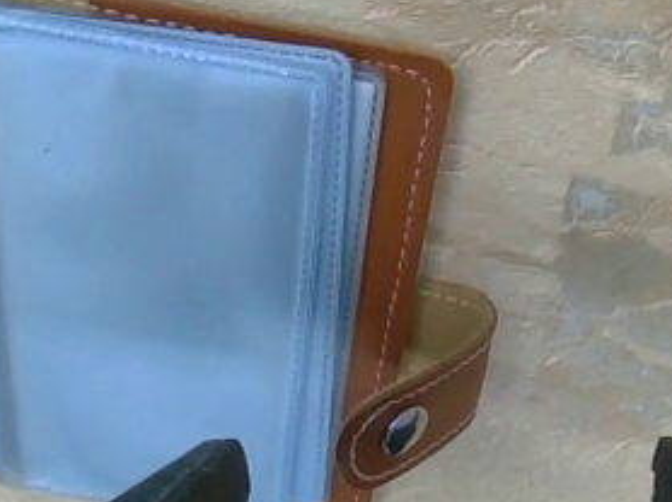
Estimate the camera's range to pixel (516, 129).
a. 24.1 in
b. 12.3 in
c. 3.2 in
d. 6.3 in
d

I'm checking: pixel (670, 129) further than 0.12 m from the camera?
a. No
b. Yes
b

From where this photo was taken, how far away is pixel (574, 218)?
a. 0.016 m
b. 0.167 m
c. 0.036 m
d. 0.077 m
b

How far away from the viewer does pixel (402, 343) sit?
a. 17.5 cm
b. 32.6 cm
a

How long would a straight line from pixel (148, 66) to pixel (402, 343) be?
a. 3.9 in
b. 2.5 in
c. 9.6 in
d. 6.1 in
b

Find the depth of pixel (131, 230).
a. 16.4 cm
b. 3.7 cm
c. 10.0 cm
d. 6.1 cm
a

